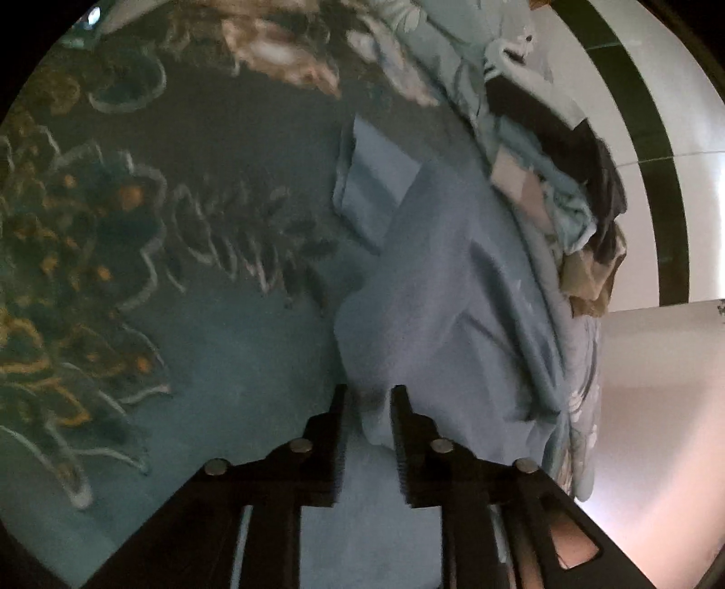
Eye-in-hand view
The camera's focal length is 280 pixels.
Prompt: Determine whether the surface at 303,121 or the surface at 581,340 is closer to the camera.
Response: the surface at 303,121

Prompt: Determine whether the surface at 305,500 or the surface at 225,294 is closer to the camera.
Response: the surface at 305,500

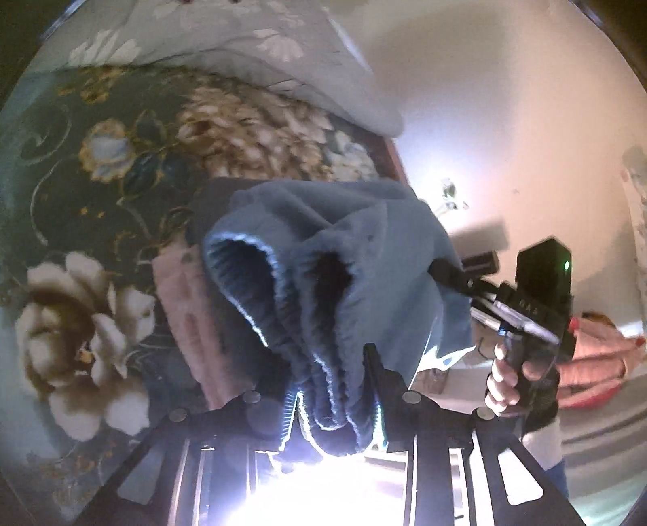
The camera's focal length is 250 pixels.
Prompt: Determine whether the surface at 465,206 or the surface at 187,136 is closer to the camera.
Response: the surface at 187,136

Prompt: Determine whether the surface at 325,175 or the surface at 125,330 is closer to the camera.
Response: the surface at 125,330

